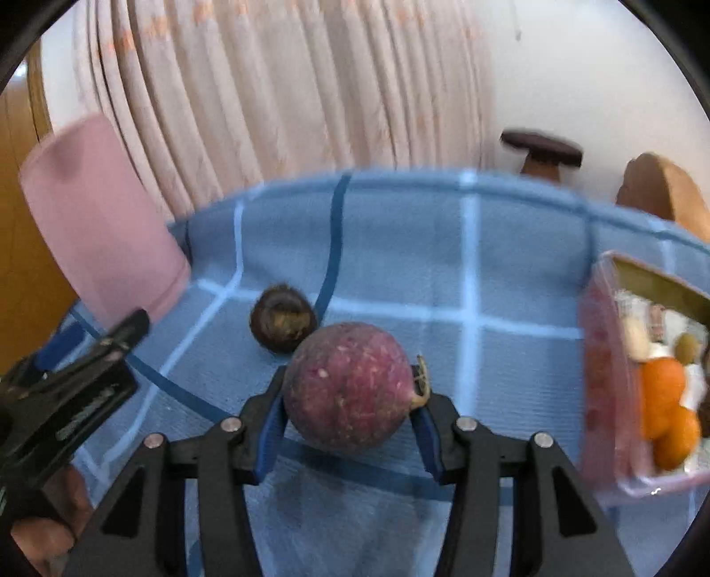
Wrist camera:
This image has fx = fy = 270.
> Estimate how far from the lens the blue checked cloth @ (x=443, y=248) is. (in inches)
7.3 inches.
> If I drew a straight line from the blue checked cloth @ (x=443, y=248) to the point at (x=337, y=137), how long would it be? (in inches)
41.5 inches.
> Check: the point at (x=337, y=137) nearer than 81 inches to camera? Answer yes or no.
Yes.
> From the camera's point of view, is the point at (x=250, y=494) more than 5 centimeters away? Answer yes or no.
Yes.
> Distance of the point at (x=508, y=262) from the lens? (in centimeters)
16.6 centimeters.
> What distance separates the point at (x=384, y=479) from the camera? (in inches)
4.2 inches.
